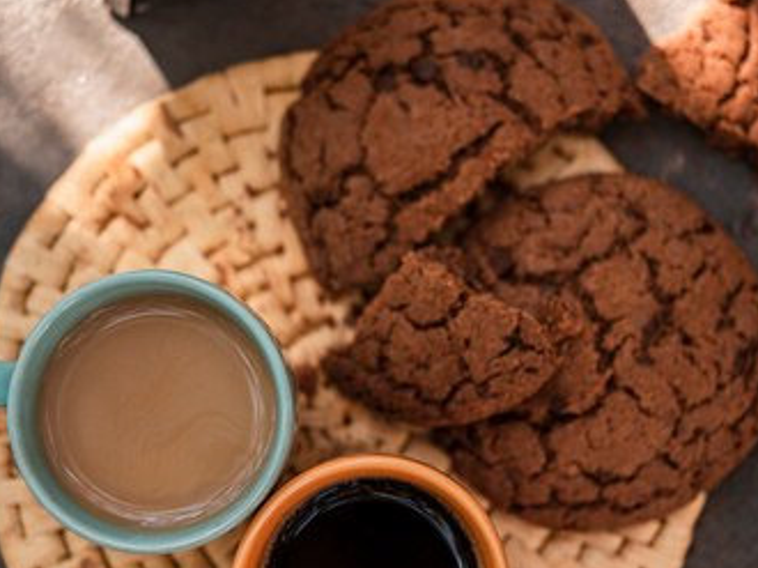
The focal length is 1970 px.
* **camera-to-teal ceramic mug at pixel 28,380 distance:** 46.0 cm
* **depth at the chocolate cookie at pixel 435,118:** 49.2 cm
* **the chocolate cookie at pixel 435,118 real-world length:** 8.8 cm
